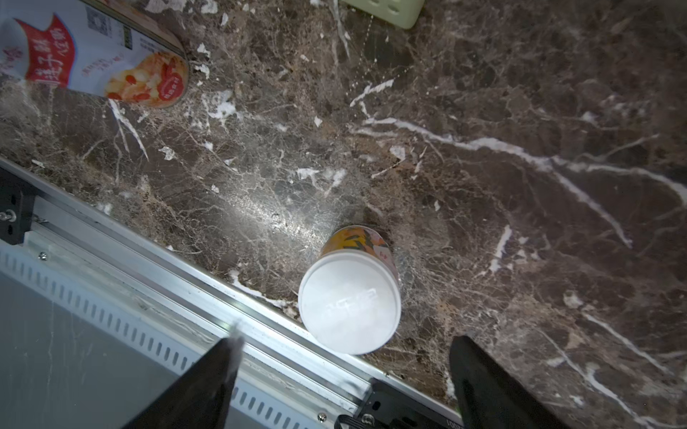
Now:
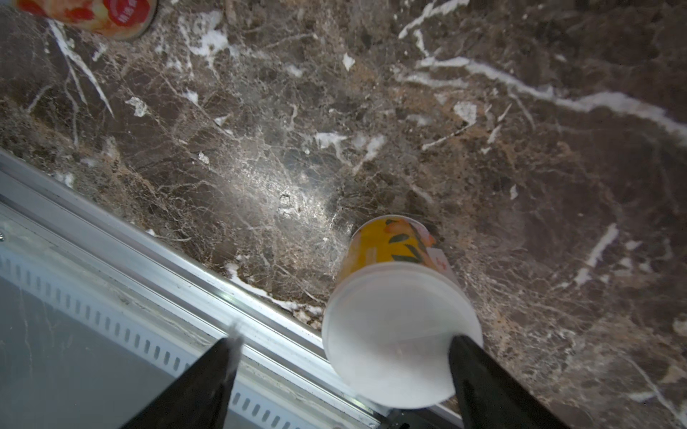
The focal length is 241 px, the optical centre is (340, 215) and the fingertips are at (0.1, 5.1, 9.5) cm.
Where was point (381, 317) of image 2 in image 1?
[336, 285]
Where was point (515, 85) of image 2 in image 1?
[427, 134]
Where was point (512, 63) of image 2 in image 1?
[424, 121]
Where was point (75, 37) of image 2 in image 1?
[126, 107]
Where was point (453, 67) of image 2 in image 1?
[387, 124]
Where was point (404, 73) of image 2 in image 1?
[355, 128]
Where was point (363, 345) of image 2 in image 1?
[326, 306]
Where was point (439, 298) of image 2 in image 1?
[373, 271]
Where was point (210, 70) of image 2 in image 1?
[222, 128]
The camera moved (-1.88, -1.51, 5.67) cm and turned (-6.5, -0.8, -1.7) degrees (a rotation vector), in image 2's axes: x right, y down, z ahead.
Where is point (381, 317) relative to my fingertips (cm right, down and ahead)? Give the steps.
Same point in image 1: (336, 285)
Lens distortion: small
Without the rotation = (336, 285) rotated by (6.5, 0.8, 1.7) degrees = (338, 256)
Disparity in y = 256 - 317 = -61 px
Pixels from centre = 256 - 215 = 41 px
Depth = (focal length * move down - pixels from centre * move ahead) / disparity = (241 * (-1.51) - 41 * 5.67) / (-61) = (-363.91 - 232.47) / (-61) = -596.38 / (-61) = 9.8 cm
Right of the camera: about 1.6 cm
Down from the camera: about 3.8 cm
Offset = (right, down, depth) - fingertips = (1.6, 3.8, 9.8) - (0.1, 5.1, 9.5) = (1.5, -1.3, 0.3) cm
Between the fingers? maybe
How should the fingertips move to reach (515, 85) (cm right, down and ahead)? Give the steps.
Same point in image 1: (427, 134)
Lens distortion: small
Without the rotation = (427, 134) rotated by (6.5, 0.8, 1.7) degrees = (438, 105)
Disparity in x = 438 - 515 = -77 px
Pixels from centre = 438 - 340 = 98 px
Depth = (focal length * move right - pixels from centre * move ahead) / disparity = (241 * (-1.88) - 98 * 5.67) / (-77) = (-453.08 - 555.66) / (-77) = -1008.74 / (-77) = 13.1 cm
Right of the camera: about 9.5 cm
Down from the camera: about -6.6 cm
Offset = (right, down, depth) - fingertips = (9.5, -6.6, 13.1) - (0.1, 5.1, 9.5) = (9.4, -11.7, 3.6) cm
Between the fingers? no
